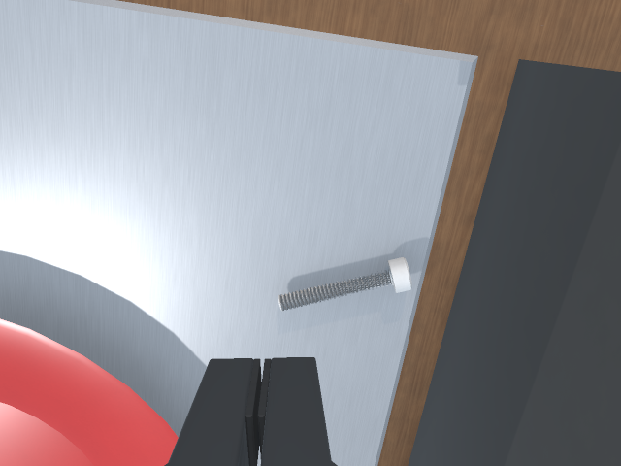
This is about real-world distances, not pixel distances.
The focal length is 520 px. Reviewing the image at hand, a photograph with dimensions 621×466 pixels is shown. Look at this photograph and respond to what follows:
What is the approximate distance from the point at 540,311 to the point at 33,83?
758 mm

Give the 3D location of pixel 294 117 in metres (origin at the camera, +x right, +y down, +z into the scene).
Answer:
(-0.005, -0.036, 0.163)

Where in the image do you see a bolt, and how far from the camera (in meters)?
(351, 285), 0.176 meters

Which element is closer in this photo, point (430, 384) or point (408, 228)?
point (408, 228)

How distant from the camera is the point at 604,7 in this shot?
3.049ft

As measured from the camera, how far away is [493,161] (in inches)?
40.03

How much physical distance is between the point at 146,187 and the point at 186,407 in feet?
0.291

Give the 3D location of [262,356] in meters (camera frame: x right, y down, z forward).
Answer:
(-0.018, 0.046, 0.194)

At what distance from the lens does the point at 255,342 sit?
19.2cm

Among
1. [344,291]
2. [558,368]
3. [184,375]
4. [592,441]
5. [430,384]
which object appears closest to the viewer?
[344,291]

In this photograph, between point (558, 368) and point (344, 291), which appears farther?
point (558, 368)

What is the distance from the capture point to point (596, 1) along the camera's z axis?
92.6 centimetres

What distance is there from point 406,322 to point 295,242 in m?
0.051

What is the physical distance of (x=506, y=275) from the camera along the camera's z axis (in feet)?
2.927

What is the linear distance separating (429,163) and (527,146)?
793 mm

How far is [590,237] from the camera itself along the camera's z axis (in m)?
0.667

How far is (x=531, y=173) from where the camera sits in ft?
2.797

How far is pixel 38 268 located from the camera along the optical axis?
180 mm
